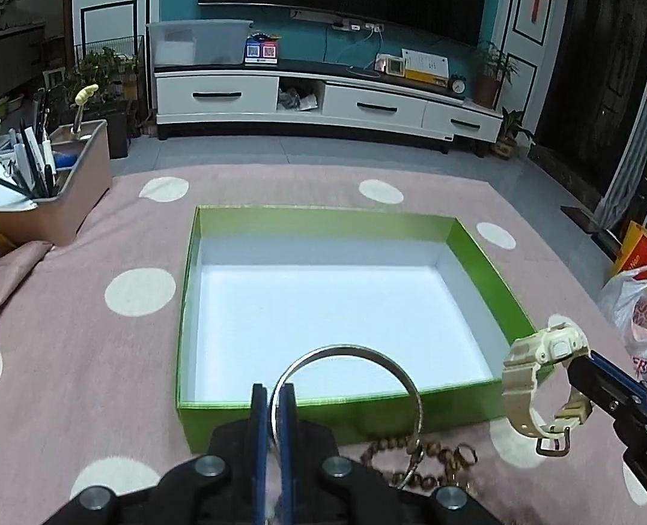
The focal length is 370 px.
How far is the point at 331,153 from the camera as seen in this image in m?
1.809

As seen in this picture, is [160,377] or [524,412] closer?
[524,412]

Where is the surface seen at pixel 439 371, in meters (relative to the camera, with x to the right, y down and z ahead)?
(0.107, 0.095, 0.312)

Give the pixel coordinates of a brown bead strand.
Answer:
(431,483)

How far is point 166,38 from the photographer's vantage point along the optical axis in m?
1.383

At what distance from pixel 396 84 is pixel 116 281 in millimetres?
1892

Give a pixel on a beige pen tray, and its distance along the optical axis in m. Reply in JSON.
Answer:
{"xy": [54, 193], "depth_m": 0.341}

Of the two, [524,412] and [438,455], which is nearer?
[524,412]

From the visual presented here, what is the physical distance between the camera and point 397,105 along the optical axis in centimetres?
188.8

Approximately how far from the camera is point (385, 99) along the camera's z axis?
6.061 ft

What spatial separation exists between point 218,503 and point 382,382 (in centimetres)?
24.9

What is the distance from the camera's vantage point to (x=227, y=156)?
5.296 feet

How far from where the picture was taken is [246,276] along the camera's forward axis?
0.363 m

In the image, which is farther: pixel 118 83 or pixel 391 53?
pixel 391 53

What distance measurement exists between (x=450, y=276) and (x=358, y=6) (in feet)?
6.402

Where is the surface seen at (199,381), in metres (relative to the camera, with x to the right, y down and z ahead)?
(-0.095, 0.092, 0.262)

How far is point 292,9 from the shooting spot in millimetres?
1688

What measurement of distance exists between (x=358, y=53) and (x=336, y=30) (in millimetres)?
191

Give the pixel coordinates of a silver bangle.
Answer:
(382,361)

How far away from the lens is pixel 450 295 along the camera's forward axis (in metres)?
0.397

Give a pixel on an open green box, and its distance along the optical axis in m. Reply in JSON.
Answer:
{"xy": [334, 409], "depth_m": 0.198}
